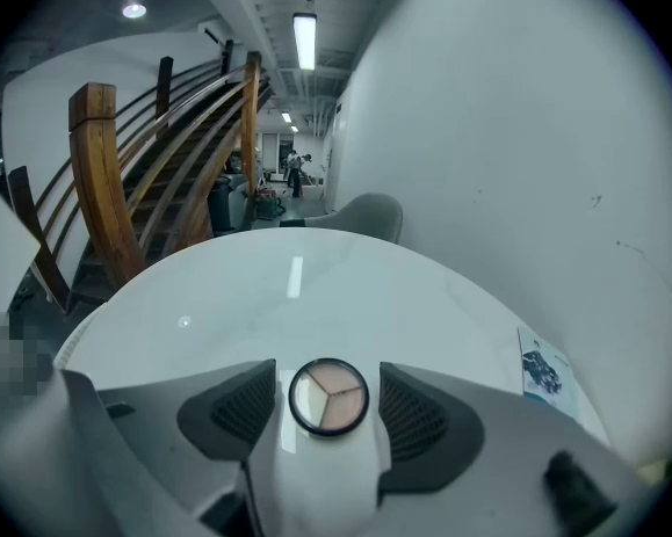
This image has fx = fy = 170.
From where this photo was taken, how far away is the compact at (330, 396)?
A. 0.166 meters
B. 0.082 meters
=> B
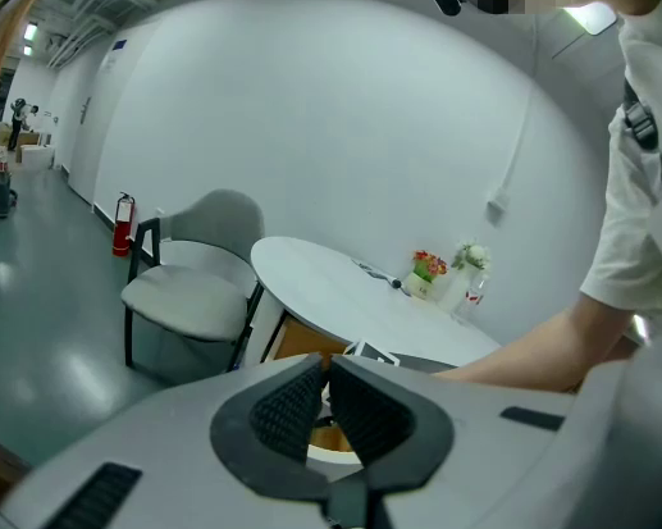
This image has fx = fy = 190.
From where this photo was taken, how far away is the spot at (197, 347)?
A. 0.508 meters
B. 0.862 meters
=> B
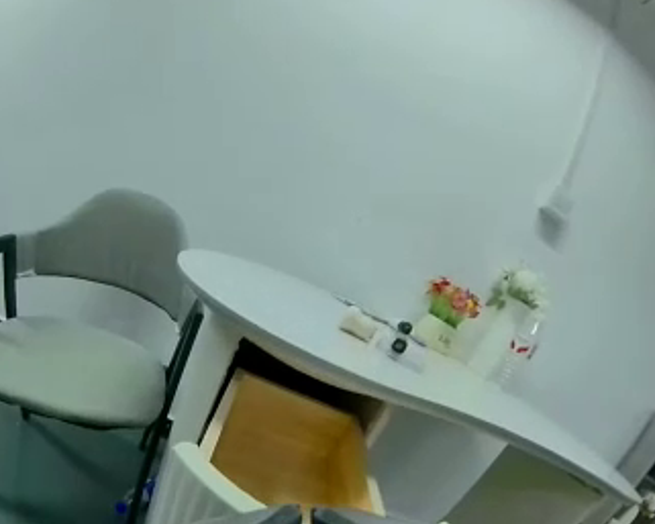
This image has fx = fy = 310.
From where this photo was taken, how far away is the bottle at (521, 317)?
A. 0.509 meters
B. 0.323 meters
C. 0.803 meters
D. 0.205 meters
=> C
